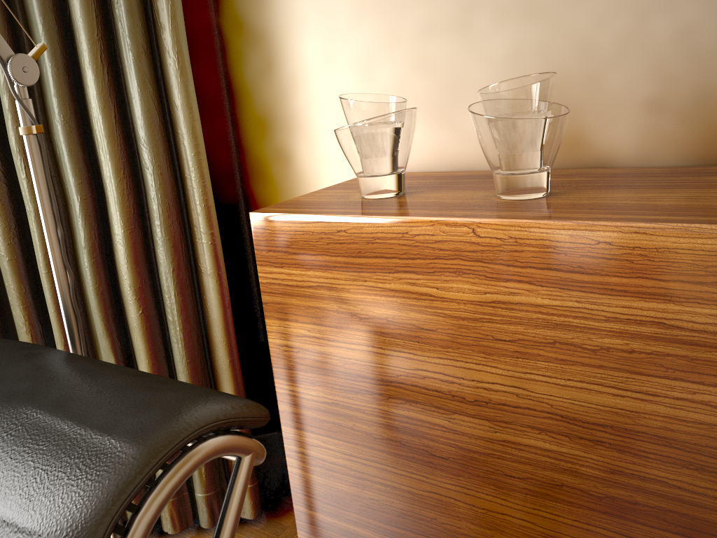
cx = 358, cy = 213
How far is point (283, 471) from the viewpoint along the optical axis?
6.10 feet

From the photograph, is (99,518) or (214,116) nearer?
(99,518)

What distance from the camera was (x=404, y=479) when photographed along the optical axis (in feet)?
3.51

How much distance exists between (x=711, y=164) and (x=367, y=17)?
0.77 meters

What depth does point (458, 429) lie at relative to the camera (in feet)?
3.22

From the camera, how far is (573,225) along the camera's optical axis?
81cm

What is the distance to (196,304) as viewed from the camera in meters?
1.61

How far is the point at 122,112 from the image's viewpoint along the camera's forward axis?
1.49 metres

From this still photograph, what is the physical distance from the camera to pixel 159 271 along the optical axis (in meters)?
1.52

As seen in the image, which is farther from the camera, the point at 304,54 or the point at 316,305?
the point at 304,54

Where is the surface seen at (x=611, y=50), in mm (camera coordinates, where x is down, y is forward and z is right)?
(-301, 1140, 467)

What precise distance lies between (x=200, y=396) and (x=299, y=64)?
1.04 m

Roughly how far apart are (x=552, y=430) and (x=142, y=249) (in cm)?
104

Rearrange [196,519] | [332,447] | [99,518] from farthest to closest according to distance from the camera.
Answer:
[196,519] → [332,447] → [99,518]

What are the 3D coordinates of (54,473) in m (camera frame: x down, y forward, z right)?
(0.25, 0.58, -0.29)

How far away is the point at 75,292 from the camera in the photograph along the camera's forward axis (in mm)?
1575

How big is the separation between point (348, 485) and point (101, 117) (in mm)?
971

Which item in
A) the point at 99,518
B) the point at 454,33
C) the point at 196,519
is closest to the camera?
the point at 99,518

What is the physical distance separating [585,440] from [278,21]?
3.84 ft

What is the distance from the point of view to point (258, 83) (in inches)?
64.1

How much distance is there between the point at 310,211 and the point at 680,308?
587 millimetres

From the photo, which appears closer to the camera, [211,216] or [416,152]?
[416,152]

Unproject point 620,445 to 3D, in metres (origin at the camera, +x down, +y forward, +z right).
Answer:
(0.31, 0.84, 0.36)
